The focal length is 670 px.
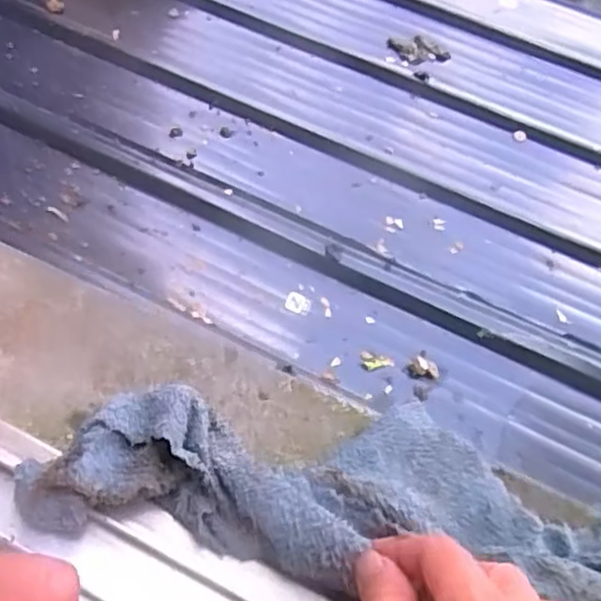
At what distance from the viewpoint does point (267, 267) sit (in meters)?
1.022

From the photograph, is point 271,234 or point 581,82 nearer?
point 271,234

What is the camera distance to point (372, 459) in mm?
380

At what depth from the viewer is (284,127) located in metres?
1.153

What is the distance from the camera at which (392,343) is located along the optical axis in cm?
102.6

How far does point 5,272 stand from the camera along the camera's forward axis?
1.315 ft

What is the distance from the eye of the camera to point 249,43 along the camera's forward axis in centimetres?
123.5

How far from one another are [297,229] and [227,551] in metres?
0.758

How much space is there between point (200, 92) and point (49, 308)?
84.3 cm

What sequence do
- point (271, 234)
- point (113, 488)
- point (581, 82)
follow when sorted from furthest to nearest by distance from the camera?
1. point (581, 82)
2. point (271, 234)
3. point (113, 488)

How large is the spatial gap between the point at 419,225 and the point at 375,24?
0.466m

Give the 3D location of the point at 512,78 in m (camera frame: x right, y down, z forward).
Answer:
(0.391, -0.431, 1.337)

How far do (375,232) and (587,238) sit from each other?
0.363 meters

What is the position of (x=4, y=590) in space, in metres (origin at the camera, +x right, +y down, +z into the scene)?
(-0.090, 0.086, 0.201)

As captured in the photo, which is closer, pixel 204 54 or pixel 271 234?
pixel 271 234

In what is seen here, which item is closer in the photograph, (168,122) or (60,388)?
(60,388)

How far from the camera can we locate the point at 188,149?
1.091 metres

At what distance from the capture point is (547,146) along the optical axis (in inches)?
49.68

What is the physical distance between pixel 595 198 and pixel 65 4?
3.318ft

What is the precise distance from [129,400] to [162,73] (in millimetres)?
951

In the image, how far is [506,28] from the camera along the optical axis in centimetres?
143.0

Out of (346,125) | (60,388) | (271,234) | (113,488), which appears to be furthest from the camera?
(346,125)

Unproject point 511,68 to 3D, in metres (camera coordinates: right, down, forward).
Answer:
(0.394, -0.454, 1.350)
